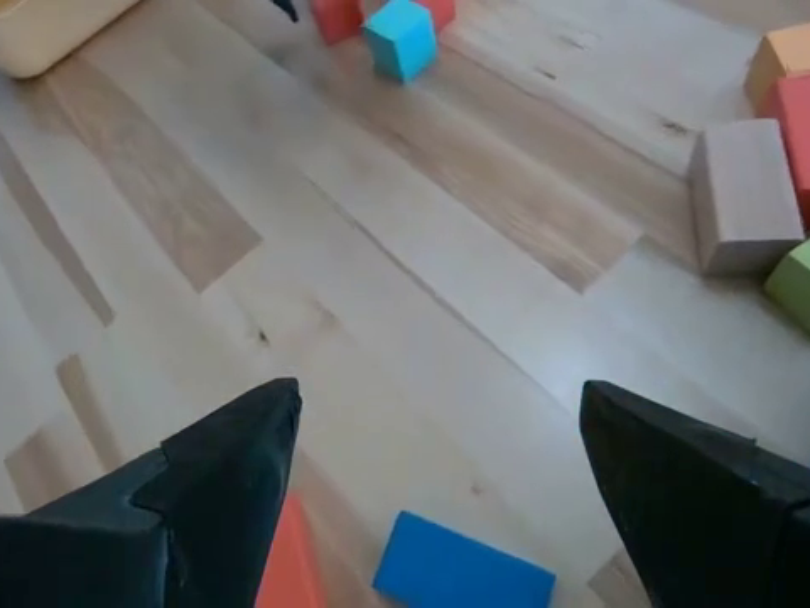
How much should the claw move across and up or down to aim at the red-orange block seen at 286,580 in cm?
Left 5.0 centimeters, down 11.5 centimeters
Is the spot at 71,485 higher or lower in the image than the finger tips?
Lower
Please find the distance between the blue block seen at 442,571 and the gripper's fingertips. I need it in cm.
12.0 centimeters
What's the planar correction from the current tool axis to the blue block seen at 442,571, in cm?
Right 0.9 centimeters, down 10.5 centimeters
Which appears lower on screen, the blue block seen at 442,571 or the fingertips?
The blue block seen at 442,571
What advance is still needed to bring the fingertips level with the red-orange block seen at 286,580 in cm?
6.2 centimeters
